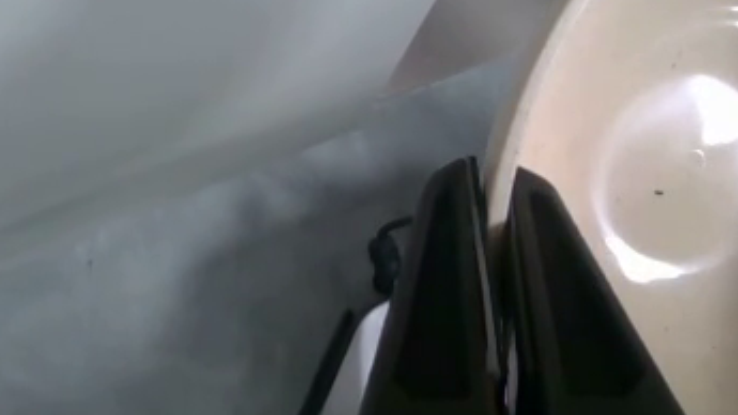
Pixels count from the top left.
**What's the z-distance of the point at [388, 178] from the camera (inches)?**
33.2 inches

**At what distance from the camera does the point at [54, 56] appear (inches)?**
11.6 inches

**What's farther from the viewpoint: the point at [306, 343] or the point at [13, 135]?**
The point at [306, 343]

